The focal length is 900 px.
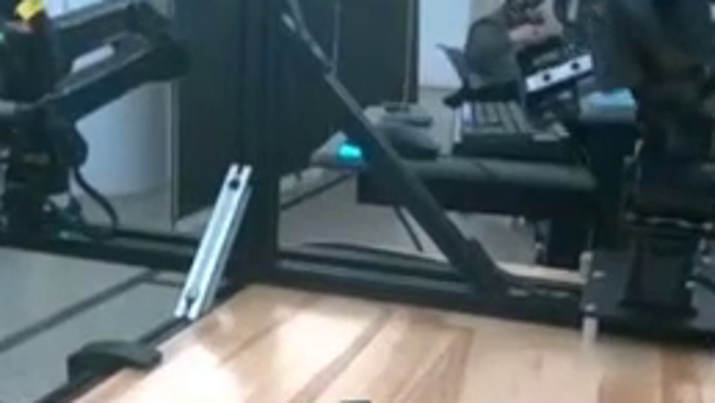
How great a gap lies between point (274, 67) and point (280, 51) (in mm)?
15

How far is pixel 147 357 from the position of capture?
2.092 feet

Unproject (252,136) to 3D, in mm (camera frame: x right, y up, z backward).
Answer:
(-92, 56, -809)

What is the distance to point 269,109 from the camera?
0.804 meters

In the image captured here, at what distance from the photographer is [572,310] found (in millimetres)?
752

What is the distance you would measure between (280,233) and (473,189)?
32.1cm

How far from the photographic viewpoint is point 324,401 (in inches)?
23.16

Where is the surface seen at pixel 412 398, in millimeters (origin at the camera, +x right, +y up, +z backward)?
(38, -134, -599)

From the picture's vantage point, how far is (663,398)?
61.7 centimetres

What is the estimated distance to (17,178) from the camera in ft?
2.971

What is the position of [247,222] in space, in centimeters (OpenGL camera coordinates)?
(-9.8, -2.0, -81.3)

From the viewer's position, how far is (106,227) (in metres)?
0.919

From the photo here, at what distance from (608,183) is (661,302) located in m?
0.411

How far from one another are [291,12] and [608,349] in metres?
0.389

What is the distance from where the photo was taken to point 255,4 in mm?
784

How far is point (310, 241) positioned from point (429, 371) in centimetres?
30.9

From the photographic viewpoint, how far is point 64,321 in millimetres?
3165
